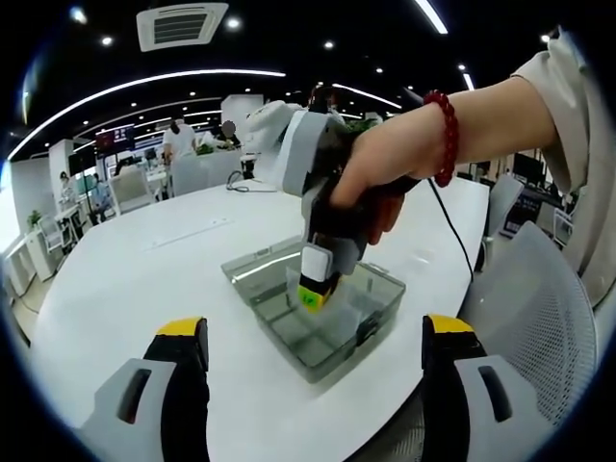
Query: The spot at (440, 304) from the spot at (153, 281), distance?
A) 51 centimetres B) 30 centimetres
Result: A
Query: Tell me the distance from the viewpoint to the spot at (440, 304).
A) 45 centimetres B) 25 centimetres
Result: B
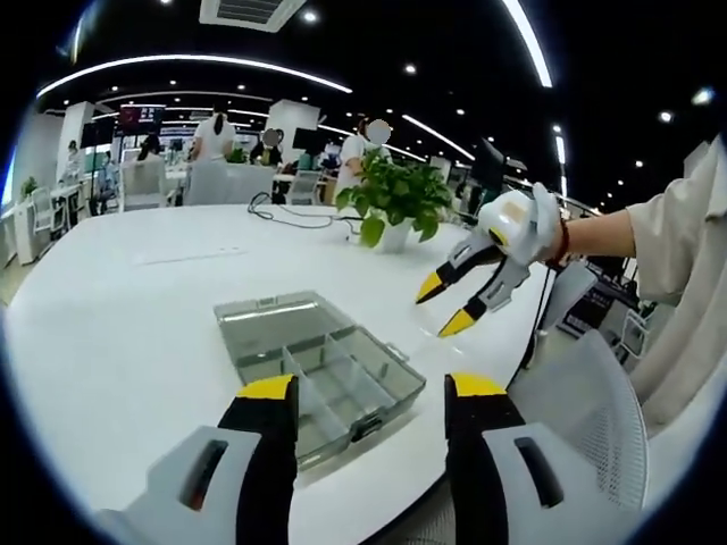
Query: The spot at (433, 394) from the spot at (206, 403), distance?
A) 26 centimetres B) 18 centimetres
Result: A
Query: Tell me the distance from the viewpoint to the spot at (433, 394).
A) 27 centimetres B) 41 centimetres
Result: A
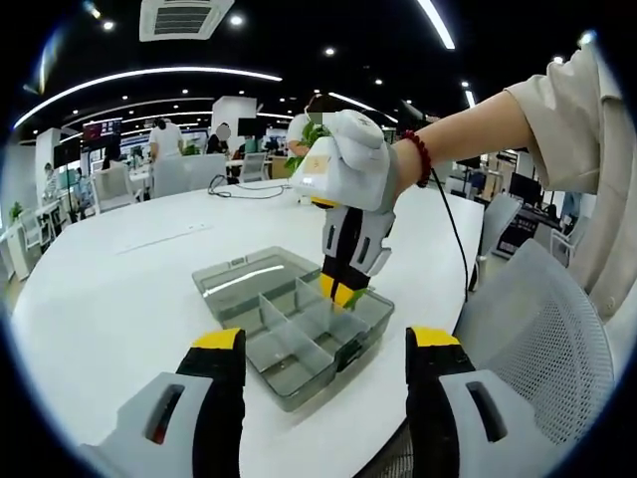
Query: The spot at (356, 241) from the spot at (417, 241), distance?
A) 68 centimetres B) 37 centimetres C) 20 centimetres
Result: B
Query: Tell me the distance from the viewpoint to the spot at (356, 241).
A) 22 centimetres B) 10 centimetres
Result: A
